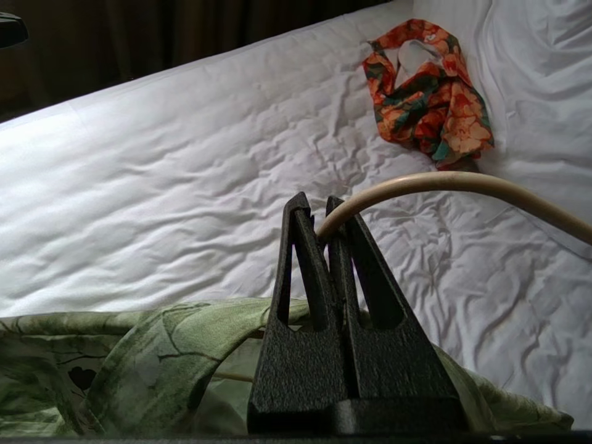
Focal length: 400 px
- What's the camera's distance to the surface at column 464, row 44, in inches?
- 37 inches
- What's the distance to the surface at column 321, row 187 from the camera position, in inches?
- 31 inches
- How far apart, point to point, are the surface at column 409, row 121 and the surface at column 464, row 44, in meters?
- 0.28 meters
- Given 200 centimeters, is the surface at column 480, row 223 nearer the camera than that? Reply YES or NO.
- YES
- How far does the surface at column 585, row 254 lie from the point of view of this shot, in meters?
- 0.81 meters
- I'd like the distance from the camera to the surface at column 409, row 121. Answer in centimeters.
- 85 centimeters
